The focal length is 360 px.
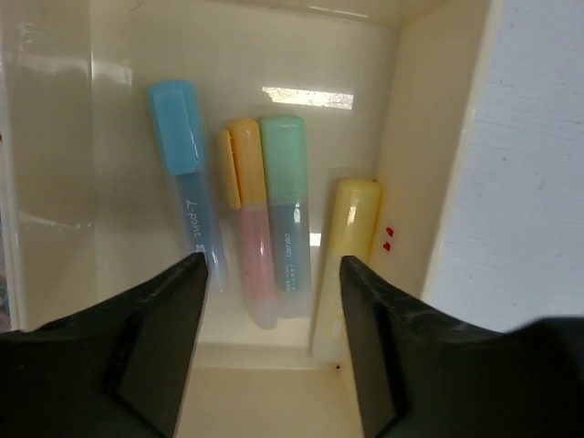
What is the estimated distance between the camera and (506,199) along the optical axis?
228 millimetres

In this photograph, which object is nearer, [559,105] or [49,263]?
[49,263]

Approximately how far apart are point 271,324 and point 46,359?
0.180 m

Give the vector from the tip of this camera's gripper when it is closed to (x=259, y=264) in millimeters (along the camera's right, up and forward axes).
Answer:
(-9, -7, 57)

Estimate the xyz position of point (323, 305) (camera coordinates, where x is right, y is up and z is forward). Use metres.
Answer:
(0.024, -0.052, 0.225)

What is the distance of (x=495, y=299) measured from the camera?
0.815ft

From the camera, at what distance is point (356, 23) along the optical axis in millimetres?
188

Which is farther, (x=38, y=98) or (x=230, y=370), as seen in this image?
(x=230, y=370)

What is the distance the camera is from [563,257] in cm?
24.4

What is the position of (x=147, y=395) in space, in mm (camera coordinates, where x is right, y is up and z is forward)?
(-38, -47, 97)

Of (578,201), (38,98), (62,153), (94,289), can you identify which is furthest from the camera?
(578,201)

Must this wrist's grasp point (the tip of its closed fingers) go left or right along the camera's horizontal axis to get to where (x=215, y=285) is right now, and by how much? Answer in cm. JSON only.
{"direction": "left", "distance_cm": 3.7}

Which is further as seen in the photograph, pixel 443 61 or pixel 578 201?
pixel 578 201

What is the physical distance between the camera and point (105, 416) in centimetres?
7.7

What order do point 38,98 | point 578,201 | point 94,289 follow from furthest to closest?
point 578,201 → point 94,289 → point 38,98

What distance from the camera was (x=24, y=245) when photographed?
5.32 inches

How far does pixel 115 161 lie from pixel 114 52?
0.055m

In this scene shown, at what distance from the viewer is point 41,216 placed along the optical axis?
0.145 metres

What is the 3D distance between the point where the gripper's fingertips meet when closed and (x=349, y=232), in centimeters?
6.9

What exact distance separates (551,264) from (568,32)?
5.71 inches

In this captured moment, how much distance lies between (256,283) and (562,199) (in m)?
0.205

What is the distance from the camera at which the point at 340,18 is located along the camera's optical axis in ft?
0.612

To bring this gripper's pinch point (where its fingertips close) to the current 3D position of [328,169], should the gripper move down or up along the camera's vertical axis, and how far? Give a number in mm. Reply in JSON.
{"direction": "up", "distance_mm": 48}

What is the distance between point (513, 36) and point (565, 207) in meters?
0.115

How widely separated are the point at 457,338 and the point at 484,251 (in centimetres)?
20.3

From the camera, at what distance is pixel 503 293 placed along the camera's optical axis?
0.248 m

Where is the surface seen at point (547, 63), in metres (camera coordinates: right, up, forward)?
(0.152, 0.092, 0.206)
